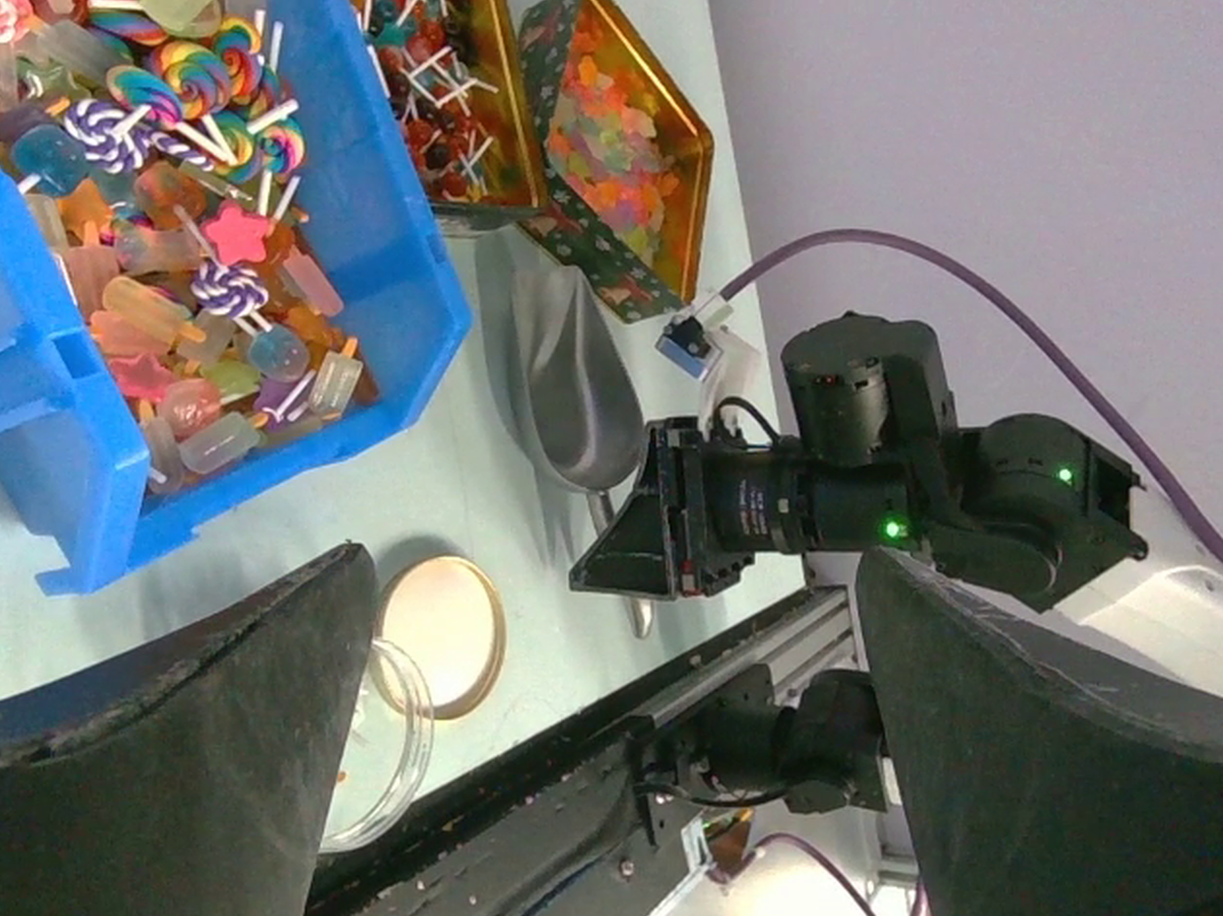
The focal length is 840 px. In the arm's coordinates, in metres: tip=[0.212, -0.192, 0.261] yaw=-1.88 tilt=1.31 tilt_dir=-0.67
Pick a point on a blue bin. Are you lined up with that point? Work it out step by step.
Blue bin: at (20, 396)
Going straight down, the gripper lands at: (46, 619)
Offset right in the picture ≈ -0.043 m
Offset up in the picture ≈ 0.056 m
Picture right, in the arm's axes = (cos(yaw), sin(yaw)) = (cos(-1.88), sin(-1.88)) = (-0.304, -0.953)
Picture up, in the arm's axes = (-sin(yaw), cos(yaw)) = (0.953, -0.304)
Move = offset right × picture right + offset up × picture up = -0.043 × (-0.304, -0.953) + 0.056 × (0.953, -0.304) = (0.066, 0.024) m
New position = tip + move = (0.212, -0.192) + (0.066, 0.024) = (0.278, -0.168) m
Length of the move = √(0.066² + 0.024²) = 0.070 m
Lined up (within 0.02 m)? 0.070 ≥ 0.02, so no
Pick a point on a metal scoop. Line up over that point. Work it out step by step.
Metal scoop: at (579, 416)
Going straight down, the gripper lands at: (46, 619)
Offset right in the picture ≈ 0.264 m
Offset up in the picture ≈ 0.136 m
Picture right, in the arm's axes = (cos(yaw), sin(yaw)) = (cos(-1.88), sin(-1.88)) = (-0.304, -0.953)
Picture up, in the arm's axes = (-sin(yaw), cos(yaw)) = (0.953, -0.304)
Move = offset right × picture right + offset up × picture up = 0.264 × (-0.304, -0.953) + 0.136 × (0.953, -0.304) = (0.049, -0.293) m
New position = tip + move = (0.212, -0.192) + (0.049, -0.293) = (0.261, -0.485) m
Length of the move = √(0.049² + (-0.293)²) = 0.297 m
Already lined up (within 0.02 m)? 0.297 ≥ 0.02, so no
